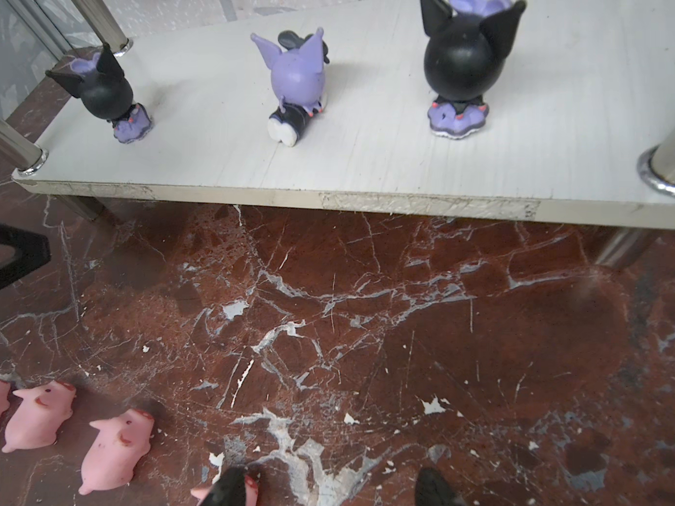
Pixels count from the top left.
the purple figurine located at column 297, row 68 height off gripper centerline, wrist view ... up 114 mm
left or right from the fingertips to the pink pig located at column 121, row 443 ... left
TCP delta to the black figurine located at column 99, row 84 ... left 167 mm, up 109 mm and forward 212 mm
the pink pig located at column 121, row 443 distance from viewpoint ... 203 mm
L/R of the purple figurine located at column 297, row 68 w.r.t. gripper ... left
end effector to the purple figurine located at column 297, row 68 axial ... 173 mm
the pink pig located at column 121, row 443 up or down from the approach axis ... down
